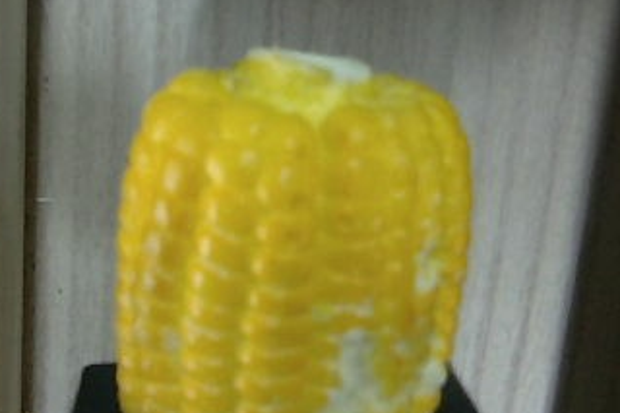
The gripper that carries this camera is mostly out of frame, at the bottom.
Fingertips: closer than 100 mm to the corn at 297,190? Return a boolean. True
